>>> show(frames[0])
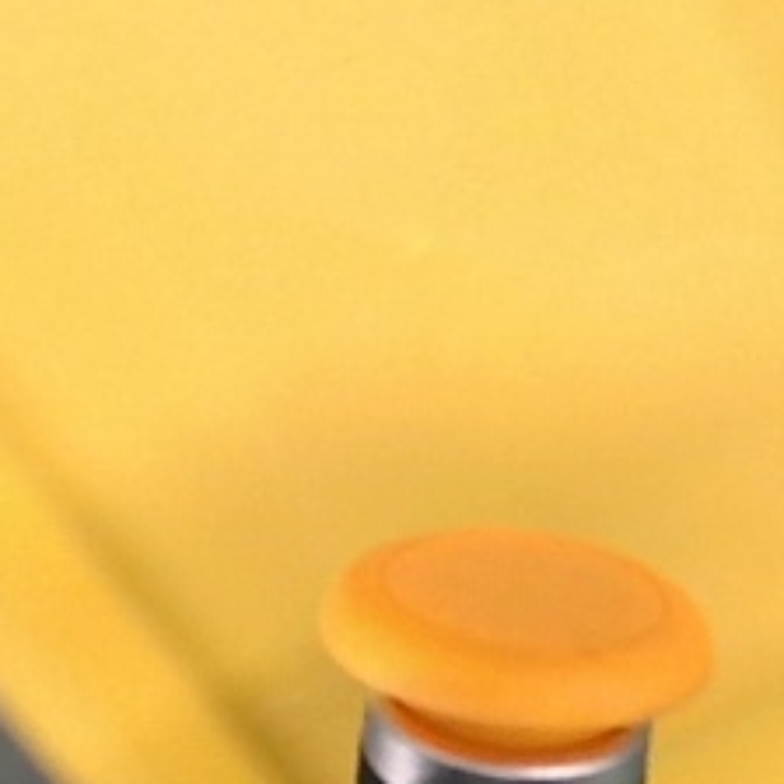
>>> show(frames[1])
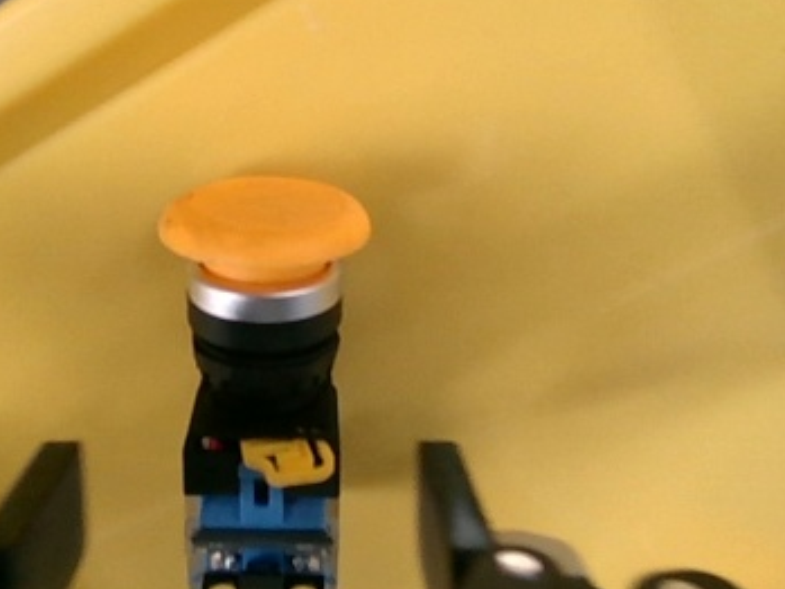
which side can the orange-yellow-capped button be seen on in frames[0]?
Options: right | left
right
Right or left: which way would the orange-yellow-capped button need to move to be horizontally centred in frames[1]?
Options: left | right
right
